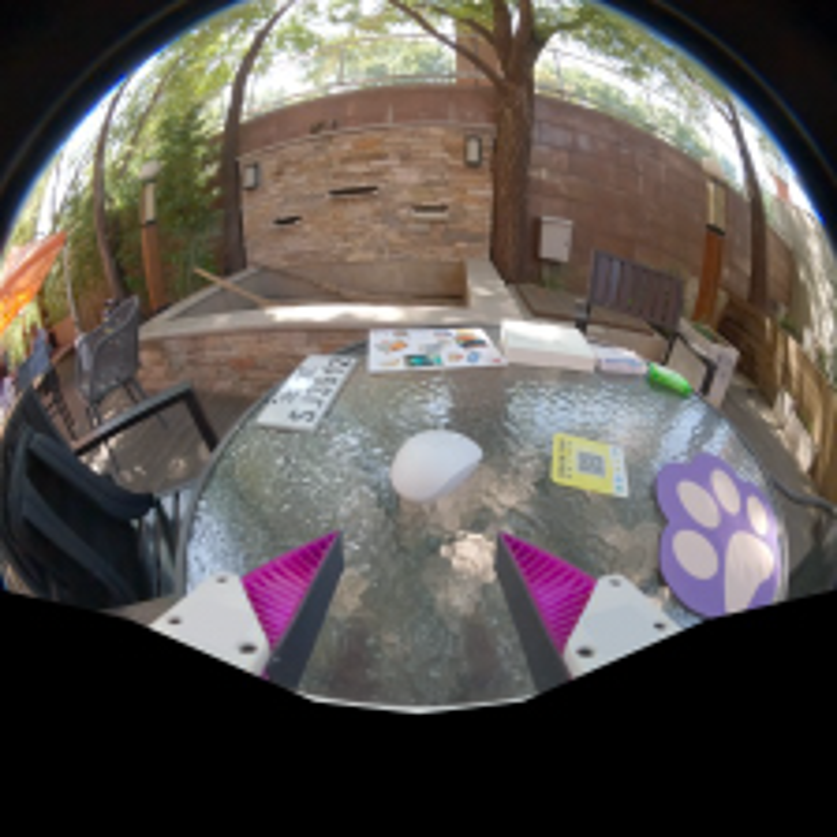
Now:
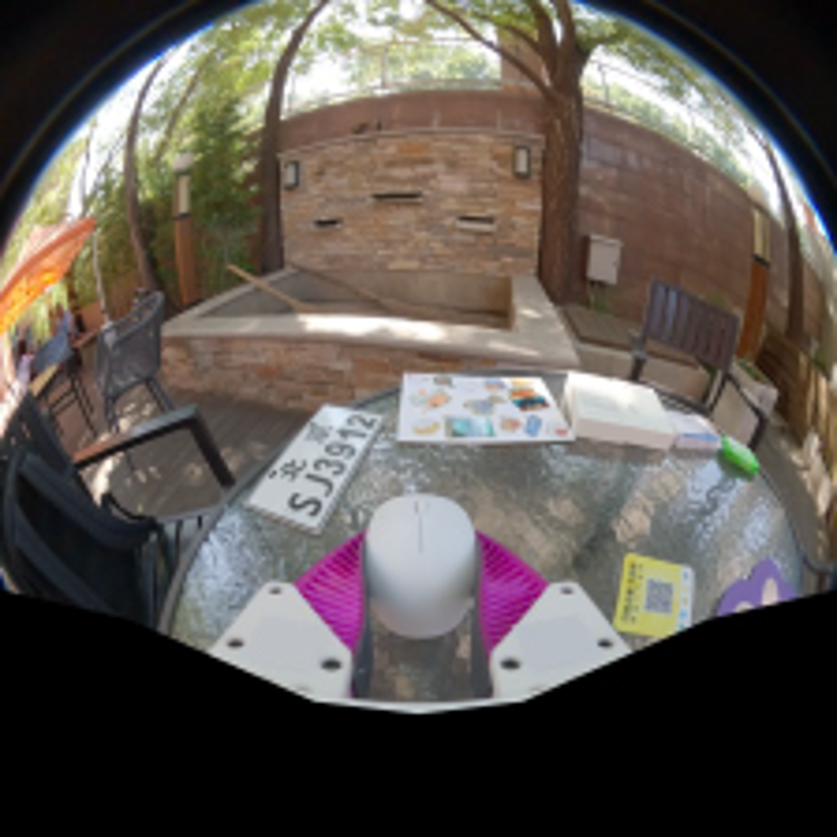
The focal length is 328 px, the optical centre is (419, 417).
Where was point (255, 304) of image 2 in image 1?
[222, 304]
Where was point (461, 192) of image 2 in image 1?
[414, 183]
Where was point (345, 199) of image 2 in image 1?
[304, 197]
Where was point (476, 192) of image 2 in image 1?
[429, 182]
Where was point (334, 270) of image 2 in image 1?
[295, 266]
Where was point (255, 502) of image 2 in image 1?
[263, 420]
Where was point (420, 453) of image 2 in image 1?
[387, 381]
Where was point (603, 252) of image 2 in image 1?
[554, 232]
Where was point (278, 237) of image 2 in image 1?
[239, 238]
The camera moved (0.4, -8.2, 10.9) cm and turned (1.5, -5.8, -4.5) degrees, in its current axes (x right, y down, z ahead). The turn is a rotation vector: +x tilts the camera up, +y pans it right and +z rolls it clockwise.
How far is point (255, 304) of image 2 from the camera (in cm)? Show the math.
Match in image 1: (222, 304)
Lens distortion: too large to triangulate
Estimated depth ~ 253.0 cm
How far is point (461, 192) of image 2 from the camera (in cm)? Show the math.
Match in image 1: (414, 183)
Lens distortion: too large to triangulate
Estimated depth ~ 238.3 cm
